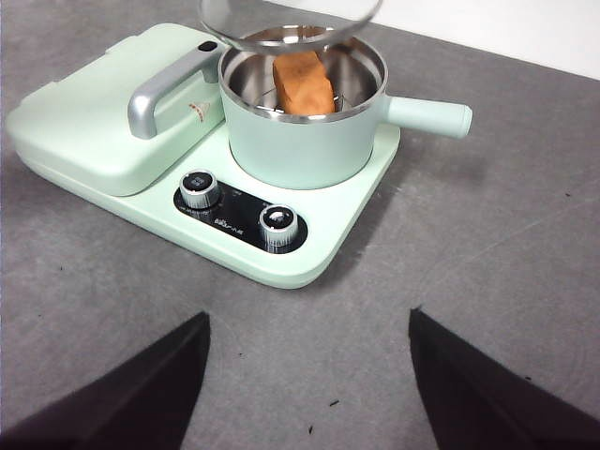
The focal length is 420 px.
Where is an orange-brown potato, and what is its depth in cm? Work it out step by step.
Location: (302, 83)
Edge pixels: (276, 89), (328, 80)
Span in the image = √((328 - 276)² + (89 - 80)²) = 53 px
Actual span ≈ 5.0 cm
Distance = focal length · actual span / span in the image = 420 · 5.0 / 53 = 39.6 cm
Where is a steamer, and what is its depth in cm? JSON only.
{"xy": [309, 131], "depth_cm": 35.5}
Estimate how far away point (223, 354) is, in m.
0.360
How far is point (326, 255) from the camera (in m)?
0.365
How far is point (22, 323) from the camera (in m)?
0.372
